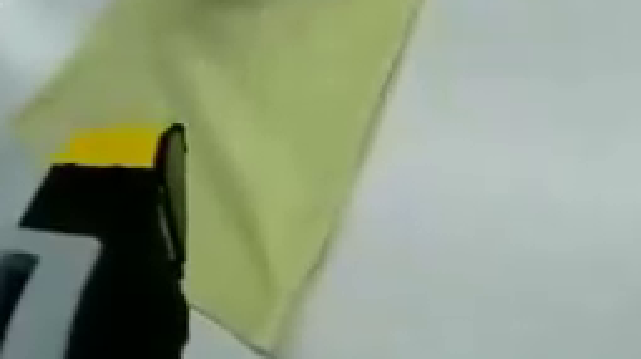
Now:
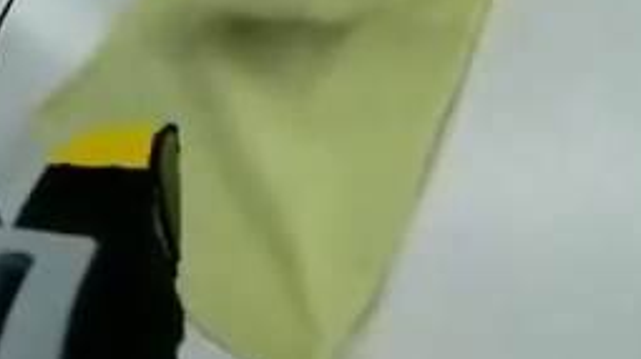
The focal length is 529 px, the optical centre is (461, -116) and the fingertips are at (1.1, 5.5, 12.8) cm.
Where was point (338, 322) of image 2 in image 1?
[293, 276]
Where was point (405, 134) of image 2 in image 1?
[349, 105]
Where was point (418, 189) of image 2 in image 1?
[361, 153]
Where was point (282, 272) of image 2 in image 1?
[247, 241]
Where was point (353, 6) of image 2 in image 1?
[302, 0]
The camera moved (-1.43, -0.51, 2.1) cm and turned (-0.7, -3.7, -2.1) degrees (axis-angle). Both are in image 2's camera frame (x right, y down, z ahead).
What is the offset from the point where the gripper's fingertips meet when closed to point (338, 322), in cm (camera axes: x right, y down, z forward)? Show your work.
Same point in image 1: (293, 276)
Lens distortion: too large to triangulate
Depth by eye ≈ 11.4 cm
Right of the camera ≈ -3.7 cm
Down from the camera ≈ 13.0 cm
Offset = (right, down, depth) − fingertips = (-3.7, 13.0, 11.4) − (1.1, 5.5, 12.8) = (-4.8, 7.5, -1.4) cm
Between the fingers? no
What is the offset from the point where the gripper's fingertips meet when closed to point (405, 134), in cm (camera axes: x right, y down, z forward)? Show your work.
Same point in image 1: (349, 105)
Lens distortion: large, but it mostly cancels out here
With the camera's turn undone = (349, 105) rotated by (0.7, 3.7, 2.1) degrees = (377, 91)
Disparity in y = 91 − 134 = -43 px
Pixels from centre = 91 − (-116) = 207 px
Depth = (focal length × move down − pixels from centre × move ahead) / disparity = (529 × (-0.51) − 207 × 2.1) / (-43) = (-269.79 − 434.7) / (-43) = -704.49 / (-43) = 16.4 cm
Right of the camera ≈ -1.9 cm
Down from the camera ≈ 8.4 cm
Offset = (right, down, depth) − fingertips = (-1.9, 8.4, 16.4) − (1.1, 5.5, 12.8) = (-3.0, 2.9, 3.6) cm
Between the fingers? no
